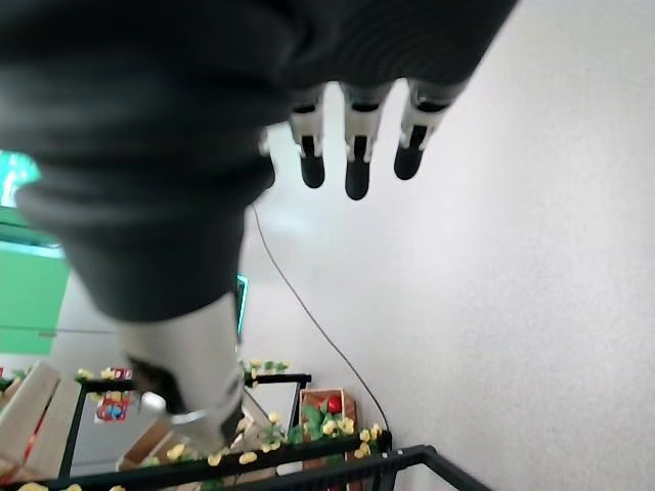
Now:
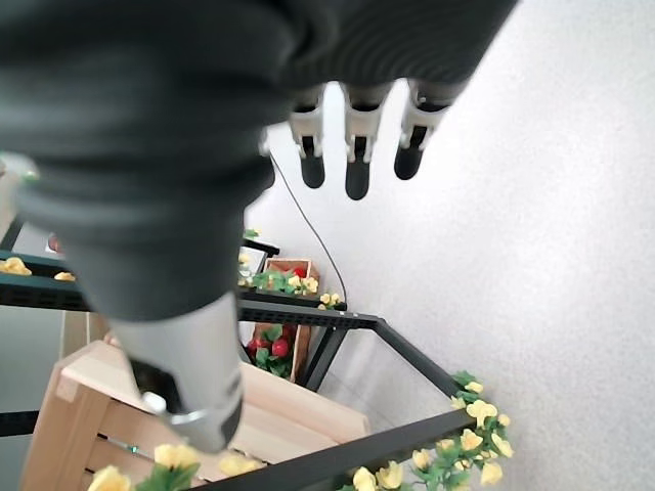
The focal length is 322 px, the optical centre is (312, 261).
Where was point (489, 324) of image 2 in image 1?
[540, 440]
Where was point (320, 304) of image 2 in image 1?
[362, 443]
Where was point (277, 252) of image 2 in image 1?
[309, 379]
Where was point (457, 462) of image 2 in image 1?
out of view
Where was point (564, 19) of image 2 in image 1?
[500, 142]
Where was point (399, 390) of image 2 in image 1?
out of view
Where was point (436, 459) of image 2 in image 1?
out of view
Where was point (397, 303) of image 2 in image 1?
[440, 425]
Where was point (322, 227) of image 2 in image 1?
[347, 349]
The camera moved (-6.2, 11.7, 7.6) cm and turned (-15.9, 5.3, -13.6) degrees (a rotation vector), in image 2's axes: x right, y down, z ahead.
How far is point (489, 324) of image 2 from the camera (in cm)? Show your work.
In image 1: (540, 440)
Lens distortion: small
With the camera's turn undone = (540, 440) rotated by (15.9, -5.3, 13.6) degrees = (445, 367)
Shift in x = 445 - 489 = -44 px
Pixels from centre = 445 - 312 = 133 px
Depth = (focal length * move right - pixels from centre * move ahead) / shift = (322 * (-6.2) - 133 * 7.6) / (-44) = (-1996.4 - 1010.8) / (-44) = -3007.2 / (-44) = 68.3 cm
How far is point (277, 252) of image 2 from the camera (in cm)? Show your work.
In image 1: (309, 379)
Lens distortion: small
With the camera's turn undone = (309, 379) rotated by (15.9, -5.3, 13.6) degrees = (264, 279)
Shift in y = 279 - 252 = 27 px
Pixels from centre = 279 - 261 = 18 px
Depth = (focal length * move down - pixels from centre * move ahead) / shift = (322 * 11.7 - 18 * 7.6) / 27 = (3767.4 - 136.8) / 27 = 3630.6 / 27 = 134.5 cm
